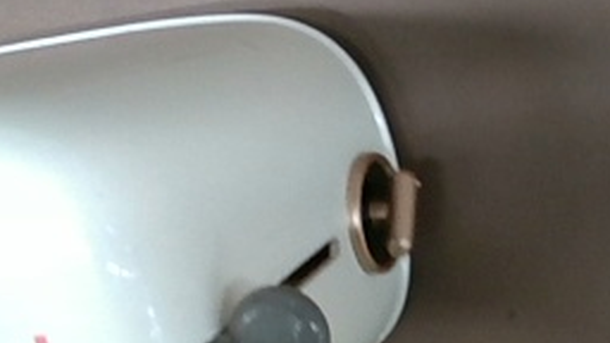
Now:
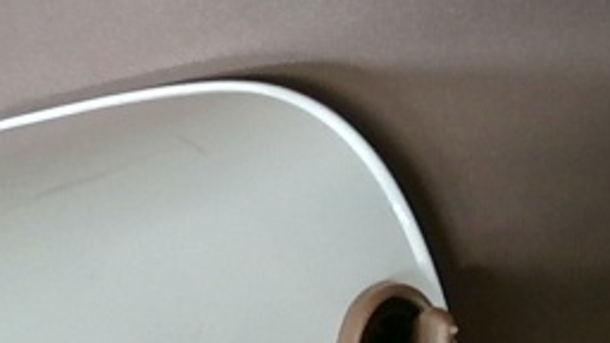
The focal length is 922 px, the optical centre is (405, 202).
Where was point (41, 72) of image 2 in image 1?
[58, 9]
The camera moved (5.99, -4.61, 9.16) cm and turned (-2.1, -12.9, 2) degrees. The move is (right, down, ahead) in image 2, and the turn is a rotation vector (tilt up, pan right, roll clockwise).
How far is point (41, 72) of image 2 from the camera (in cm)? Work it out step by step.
In image 1: (58, 9)
Lens distortion: small
Without the rotation = (58, 9) rotated by (2.1, 12.9, -2) degrees = (272, -7)
Disparity in x = 272 - 41 = 231 px
Pixels from centre = 272 - 405 = -133 px
Depth = (focal length × move right - pixels from centre × move ahead) / disparity = (922 × 5.99 - (-133) × 9.16) / 231 = (5522.78 - (-1218.28)) / 231 = 6741.06 / 231 = 29.2 cm
